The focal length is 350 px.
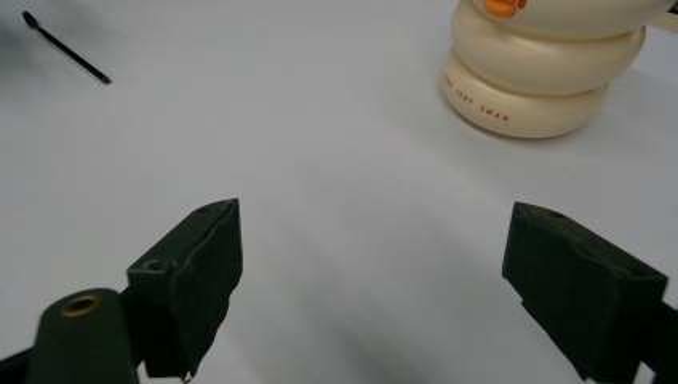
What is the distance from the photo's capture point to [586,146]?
0.206 m

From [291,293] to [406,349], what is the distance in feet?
0.184

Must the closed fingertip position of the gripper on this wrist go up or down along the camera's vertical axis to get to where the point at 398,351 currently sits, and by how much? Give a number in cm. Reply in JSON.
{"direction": "down", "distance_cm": 5.9}

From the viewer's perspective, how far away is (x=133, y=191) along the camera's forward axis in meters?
0.205

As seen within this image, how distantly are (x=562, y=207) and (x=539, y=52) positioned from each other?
8.0 cm

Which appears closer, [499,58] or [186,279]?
[186,279]

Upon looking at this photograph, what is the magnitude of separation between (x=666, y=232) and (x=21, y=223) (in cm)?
34.1

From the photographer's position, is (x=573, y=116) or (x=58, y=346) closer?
(x=58, y=346)

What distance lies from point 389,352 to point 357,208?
74 mm

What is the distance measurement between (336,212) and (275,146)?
65mm

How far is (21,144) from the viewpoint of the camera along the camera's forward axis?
0.778 ft

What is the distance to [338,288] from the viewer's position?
0.161 metres

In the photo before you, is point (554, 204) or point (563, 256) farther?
point (554, 204)

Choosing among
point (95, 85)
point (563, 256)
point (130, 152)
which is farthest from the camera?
point (95, 85)

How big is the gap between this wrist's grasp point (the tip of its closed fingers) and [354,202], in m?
0.078

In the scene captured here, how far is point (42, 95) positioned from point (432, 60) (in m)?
0.307

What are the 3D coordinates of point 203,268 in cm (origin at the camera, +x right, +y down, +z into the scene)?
(-2.8, 1.6, 7.3)

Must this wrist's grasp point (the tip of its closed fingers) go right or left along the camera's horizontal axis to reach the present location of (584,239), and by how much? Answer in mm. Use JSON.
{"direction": "right", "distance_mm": 44}

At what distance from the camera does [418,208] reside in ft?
0.608

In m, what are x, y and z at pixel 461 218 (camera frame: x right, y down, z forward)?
(0.064, 0.014, 0.180)

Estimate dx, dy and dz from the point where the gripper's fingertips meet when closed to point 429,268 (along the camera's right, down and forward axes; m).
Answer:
(0.034, 0.030, 0.052)

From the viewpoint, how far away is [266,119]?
0.780 ft

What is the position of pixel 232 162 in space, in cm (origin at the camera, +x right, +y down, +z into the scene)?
(-6.5, -1.8, 21.5)

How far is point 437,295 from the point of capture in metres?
0.156

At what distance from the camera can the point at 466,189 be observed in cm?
19.1

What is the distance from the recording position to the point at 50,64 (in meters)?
0.300

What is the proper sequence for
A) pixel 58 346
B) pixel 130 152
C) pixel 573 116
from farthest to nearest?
pixel 130 152, pixel 573 116, pixel 58 346
